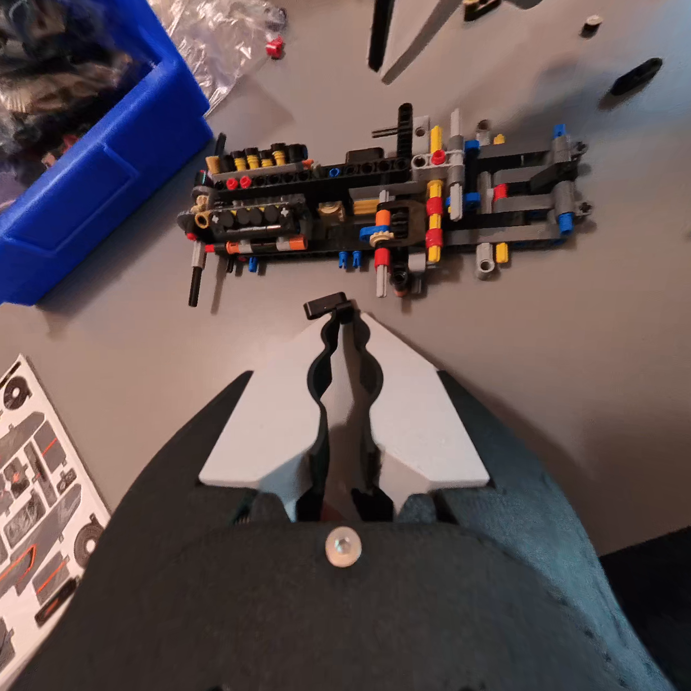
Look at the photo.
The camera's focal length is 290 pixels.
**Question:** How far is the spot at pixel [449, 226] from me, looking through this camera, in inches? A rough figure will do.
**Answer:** About 6 inches from the camera.

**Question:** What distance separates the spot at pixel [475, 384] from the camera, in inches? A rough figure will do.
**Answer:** 5 inches.

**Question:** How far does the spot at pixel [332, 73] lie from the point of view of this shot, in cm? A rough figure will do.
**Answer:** About 20 centimeters from the camera.

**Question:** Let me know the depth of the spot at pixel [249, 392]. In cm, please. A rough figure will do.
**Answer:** I'd estimate 9 centimeters.

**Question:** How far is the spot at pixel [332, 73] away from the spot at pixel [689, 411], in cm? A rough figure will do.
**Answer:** 27 centimeters

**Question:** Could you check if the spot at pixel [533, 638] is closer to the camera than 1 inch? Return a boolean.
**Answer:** False

